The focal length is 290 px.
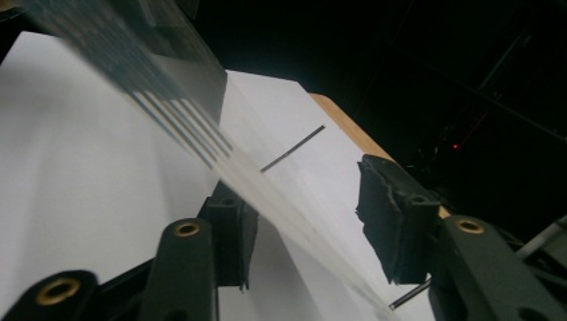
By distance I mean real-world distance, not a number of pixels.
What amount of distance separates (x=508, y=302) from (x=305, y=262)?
9.43 inches

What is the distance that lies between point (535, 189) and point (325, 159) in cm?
158.8

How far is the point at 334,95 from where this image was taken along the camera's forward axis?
1492 mm

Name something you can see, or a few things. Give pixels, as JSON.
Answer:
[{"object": "plate", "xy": [181, 114]}]

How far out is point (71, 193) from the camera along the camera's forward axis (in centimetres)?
24.6

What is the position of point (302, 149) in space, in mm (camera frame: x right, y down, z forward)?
(30, -17, 442)

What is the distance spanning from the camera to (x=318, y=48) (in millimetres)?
1281

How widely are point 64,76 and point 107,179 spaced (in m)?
0.21

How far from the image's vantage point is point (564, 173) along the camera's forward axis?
1374 mm

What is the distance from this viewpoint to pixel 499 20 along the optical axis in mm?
1235

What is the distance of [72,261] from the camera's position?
0.20 metres

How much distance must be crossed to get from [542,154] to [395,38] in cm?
89.9

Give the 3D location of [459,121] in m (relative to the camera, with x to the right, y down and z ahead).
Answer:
(1.108, -0.246, 1.815)

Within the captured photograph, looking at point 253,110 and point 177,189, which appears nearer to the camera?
point 177,189

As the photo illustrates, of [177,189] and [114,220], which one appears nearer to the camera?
[114,220]

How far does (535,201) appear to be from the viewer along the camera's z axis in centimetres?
148.4

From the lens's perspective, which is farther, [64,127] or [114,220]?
[64,127]

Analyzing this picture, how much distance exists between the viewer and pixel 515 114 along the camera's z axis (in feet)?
3.00
